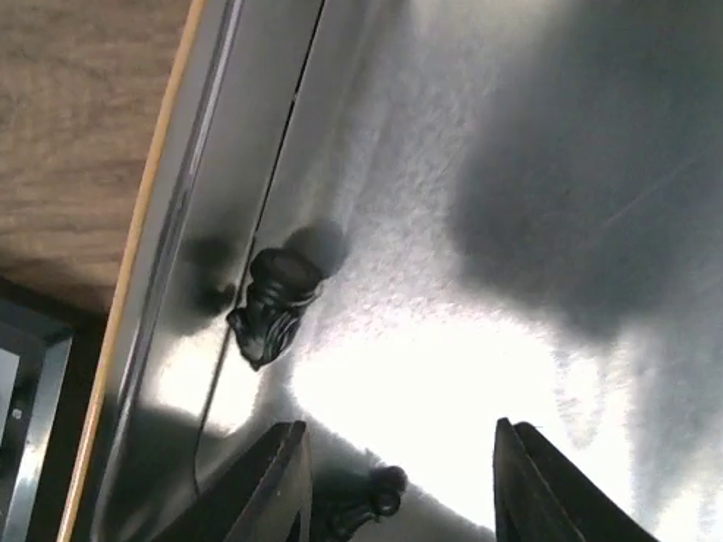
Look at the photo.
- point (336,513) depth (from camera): 16.1 cm
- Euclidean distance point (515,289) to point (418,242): 2.8 cm
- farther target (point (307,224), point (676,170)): Point (307,224)
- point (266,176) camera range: 15.6 cm
